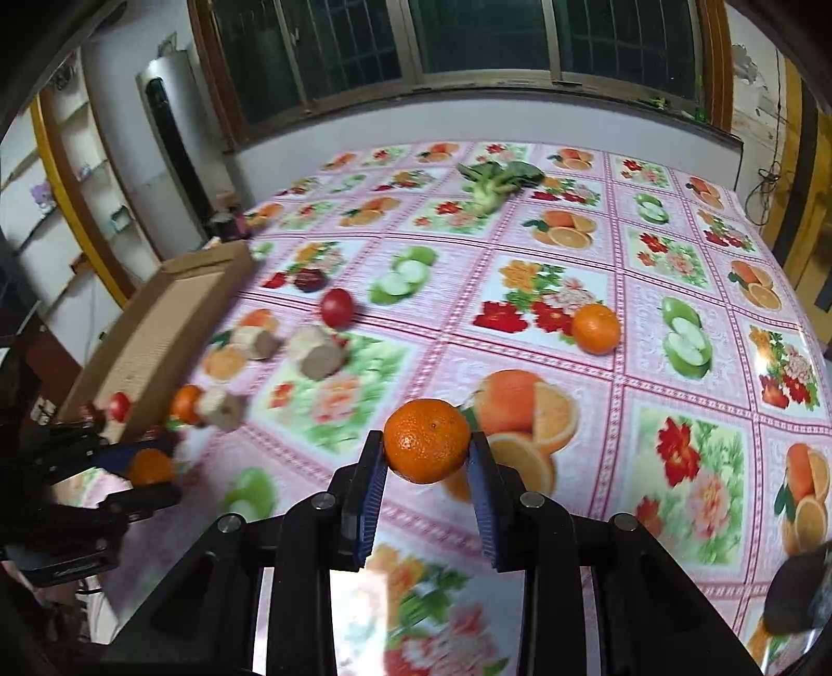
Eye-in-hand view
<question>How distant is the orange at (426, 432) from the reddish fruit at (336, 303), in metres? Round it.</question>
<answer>approx. 0.16 m</answer>
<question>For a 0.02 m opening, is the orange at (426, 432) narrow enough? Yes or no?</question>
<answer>no</answer>
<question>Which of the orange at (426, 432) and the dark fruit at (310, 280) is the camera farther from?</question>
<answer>the dark fruit</answer>
